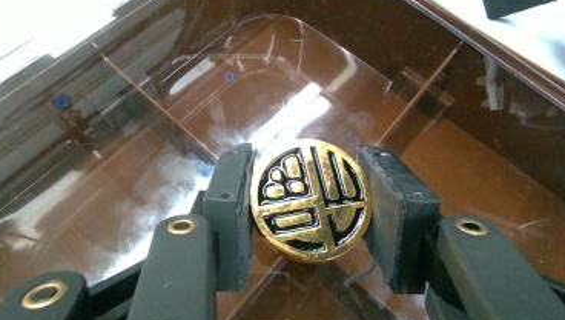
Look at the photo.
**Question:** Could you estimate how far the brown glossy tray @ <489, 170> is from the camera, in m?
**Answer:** 0.186 m.

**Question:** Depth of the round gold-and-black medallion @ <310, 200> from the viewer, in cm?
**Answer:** 9.0 cm.

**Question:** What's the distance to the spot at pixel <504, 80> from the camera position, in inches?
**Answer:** 6.1 in.

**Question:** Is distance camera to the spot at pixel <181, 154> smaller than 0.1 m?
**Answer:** Nope.

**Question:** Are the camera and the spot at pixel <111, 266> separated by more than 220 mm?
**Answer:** Nope.

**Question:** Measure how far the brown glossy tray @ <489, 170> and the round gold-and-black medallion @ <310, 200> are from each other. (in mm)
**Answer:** 144 mm.

